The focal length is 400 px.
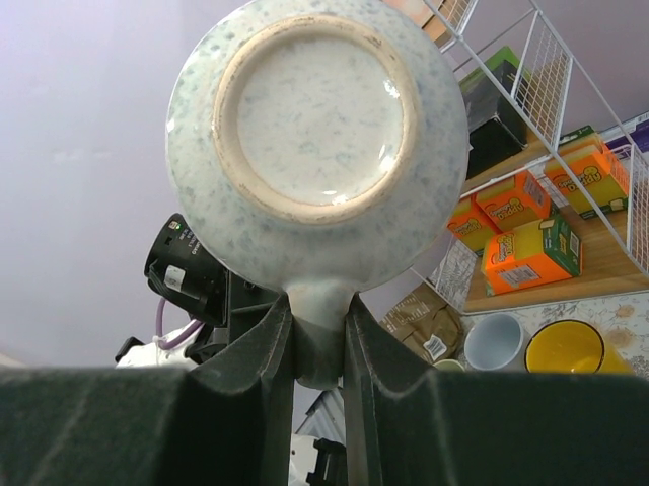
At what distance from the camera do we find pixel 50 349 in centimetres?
75.4

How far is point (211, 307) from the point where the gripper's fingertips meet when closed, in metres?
0.202

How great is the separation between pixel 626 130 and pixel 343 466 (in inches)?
27.06

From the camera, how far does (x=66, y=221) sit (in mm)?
723

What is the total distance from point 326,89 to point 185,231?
0.752ft

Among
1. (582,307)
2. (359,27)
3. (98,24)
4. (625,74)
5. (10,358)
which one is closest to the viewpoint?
(359,27)

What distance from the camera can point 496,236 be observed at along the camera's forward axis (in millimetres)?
660

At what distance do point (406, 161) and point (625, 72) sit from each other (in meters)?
0.716

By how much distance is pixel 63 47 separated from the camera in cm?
67.4

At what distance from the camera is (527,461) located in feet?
0.097

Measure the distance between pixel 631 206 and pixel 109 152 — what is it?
82.0cm

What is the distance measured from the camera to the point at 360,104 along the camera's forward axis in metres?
0.100

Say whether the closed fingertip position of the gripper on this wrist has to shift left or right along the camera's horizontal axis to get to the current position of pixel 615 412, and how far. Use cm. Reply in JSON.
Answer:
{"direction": "right", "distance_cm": 2.5}

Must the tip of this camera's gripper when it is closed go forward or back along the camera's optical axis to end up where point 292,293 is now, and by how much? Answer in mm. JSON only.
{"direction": "back", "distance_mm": 36}

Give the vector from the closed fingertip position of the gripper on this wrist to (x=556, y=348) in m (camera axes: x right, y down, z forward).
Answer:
(0.286, 0.106, 0.337)

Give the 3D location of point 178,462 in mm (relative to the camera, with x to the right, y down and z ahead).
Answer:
(-12, 18, 33)

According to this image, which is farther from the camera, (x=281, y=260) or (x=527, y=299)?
(x=527, y=299)

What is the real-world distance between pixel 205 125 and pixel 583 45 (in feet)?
2.384

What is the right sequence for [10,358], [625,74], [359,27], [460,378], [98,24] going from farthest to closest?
1. [10,358]
2. [98,24]
3. [625,74]
4. [359,27]
5. [460,378]

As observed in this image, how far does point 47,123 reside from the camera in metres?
0.687

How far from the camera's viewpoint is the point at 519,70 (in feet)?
1.342

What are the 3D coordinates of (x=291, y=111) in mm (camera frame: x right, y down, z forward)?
(-8, -34, 100)

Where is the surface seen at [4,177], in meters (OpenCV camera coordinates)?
(-0.558, -0.122, 0.685)

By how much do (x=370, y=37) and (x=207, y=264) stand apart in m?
0.232

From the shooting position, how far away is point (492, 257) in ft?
2.087

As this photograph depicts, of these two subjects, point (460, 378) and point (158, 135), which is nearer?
point (460, 378)
